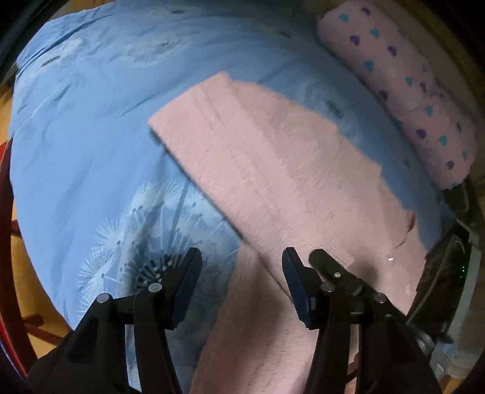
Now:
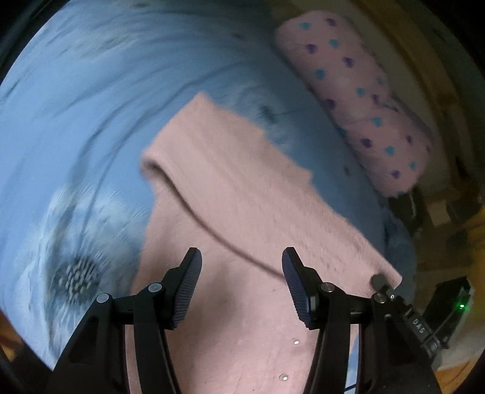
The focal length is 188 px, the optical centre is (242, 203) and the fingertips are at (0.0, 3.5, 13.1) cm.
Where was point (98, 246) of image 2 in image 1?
[192, 243]
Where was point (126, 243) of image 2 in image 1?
[226, 239]
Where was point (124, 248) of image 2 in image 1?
[222, 245]
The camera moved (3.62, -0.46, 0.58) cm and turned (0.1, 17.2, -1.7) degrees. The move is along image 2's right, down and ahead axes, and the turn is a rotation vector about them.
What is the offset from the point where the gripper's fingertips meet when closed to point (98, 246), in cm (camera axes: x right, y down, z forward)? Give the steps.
Same point in image 1: (192, 243)
Lens distortion: too large to triangulate
Depth ≈ 11.2 cm
Right of the camera ≈ -11.3 cm
Down from the camera ≈ 3.4 cm
Offset = (right, down, depth) - fingertips = (-11.3, 3.4, 11.2) - (0.0, 3.5, 13.1) = (-11.3, -0.1, -1.9) cm
Between the fingers? no
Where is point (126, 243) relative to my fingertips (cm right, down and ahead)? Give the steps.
Same point in image 1: (226, 239)
Lens distortion: too large to triangulate
Depth ≈ 13.0 cm
Right of the camera ≈ -9.5 cm
Down from the camera ≈ 3.3 cm
Offset = (right, down, depth) - fingertips = (-9.5, 3.3, 13.0) - (0.0, 3.5, 13.1) = (-9.5, -0.2, -0.1) cm
Between the fingers? no
